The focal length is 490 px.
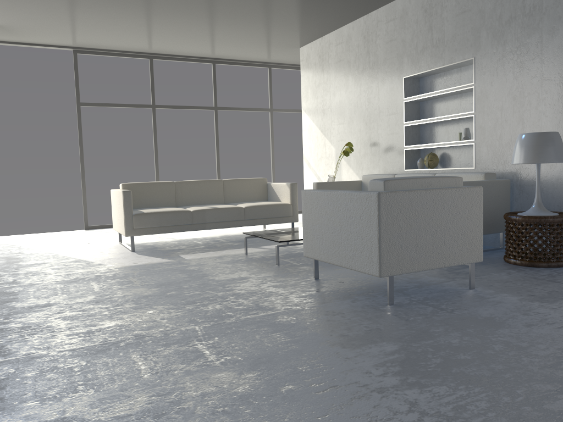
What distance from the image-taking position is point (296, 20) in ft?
18.9

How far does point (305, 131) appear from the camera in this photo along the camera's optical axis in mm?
7070

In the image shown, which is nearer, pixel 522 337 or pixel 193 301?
pixel 522 337

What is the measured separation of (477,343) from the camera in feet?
6.39

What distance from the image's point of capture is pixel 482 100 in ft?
14.0

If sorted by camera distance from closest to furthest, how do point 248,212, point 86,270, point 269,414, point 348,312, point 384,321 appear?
point 269,414 → point 384,321 → point 348,312 → point 86,270 → point 248,212

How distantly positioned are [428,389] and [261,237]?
8.29 ft

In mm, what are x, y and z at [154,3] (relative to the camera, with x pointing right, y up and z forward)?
(-1313, 2147, 5031)

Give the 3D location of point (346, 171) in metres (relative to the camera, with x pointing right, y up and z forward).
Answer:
(0.82, 0.50, 6.22)

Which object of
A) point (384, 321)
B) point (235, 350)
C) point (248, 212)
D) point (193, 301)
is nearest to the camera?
point (235, 350)

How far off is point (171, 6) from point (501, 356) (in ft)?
15.6

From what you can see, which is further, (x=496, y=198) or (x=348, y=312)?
(x=496, y=198)

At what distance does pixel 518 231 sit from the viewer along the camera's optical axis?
343 cm

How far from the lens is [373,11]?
18.1 ft

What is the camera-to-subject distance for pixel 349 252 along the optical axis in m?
2.71

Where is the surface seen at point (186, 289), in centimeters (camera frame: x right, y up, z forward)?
(-60, -49, 305)

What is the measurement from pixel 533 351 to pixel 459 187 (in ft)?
3.61

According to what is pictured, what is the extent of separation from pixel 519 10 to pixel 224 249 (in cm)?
323

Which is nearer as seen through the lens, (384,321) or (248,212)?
(384,321)

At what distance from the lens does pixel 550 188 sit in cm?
377

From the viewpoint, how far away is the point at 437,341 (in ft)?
6.52

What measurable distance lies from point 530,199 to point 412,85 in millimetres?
1887

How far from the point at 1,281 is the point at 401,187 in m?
2.85
